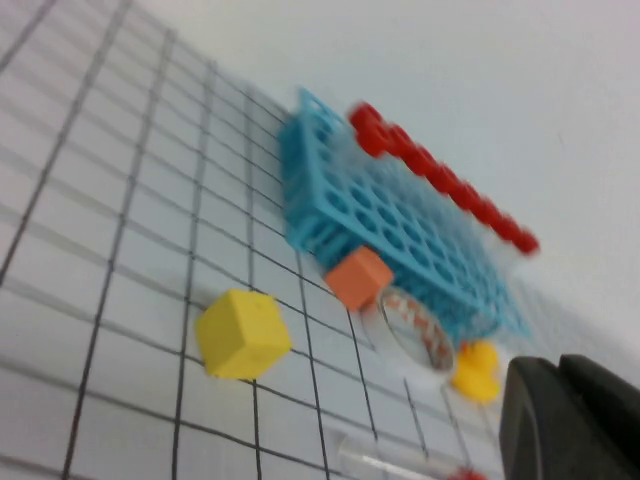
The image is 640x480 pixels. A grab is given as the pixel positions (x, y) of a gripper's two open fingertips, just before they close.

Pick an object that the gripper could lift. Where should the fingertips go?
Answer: [[181, 314], [278, 380]]

